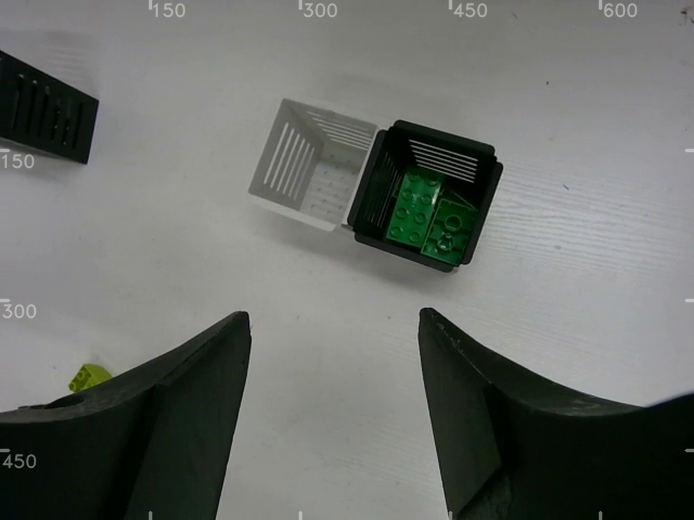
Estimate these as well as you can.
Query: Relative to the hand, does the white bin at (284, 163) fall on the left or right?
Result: Left
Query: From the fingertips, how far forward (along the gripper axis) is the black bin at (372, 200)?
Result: 15.4 cm
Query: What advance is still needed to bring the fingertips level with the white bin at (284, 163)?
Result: 20.3 cm
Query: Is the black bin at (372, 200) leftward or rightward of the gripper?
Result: Right
